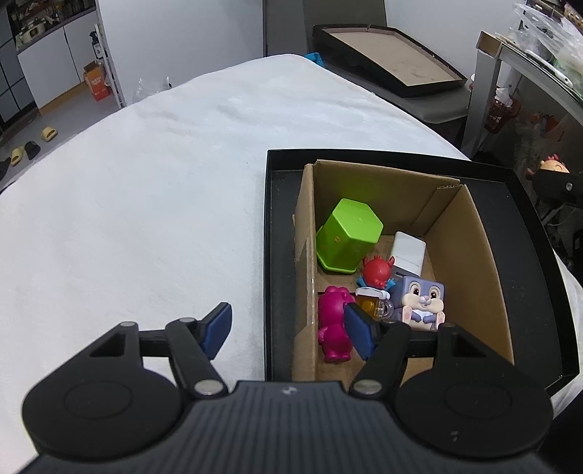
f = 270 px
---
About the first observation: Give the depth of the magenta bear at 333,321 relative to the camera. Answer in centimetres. That's 21.4 centimetres.
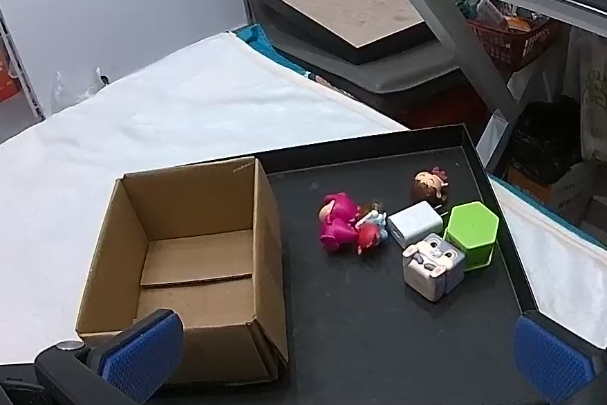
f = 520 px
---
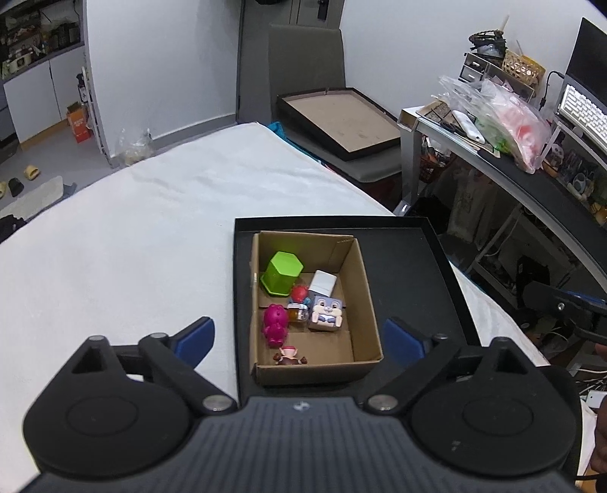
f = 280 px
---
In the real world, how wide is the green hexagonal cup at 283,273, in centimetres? roughly 4.9 centimetres
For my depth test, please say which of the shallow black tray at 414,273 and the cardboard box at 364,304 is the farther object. The shallow black tray is the more distant one.
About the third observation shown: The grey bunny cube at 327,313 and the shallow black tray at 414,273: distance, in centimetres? About 23.5 centimetres apart.
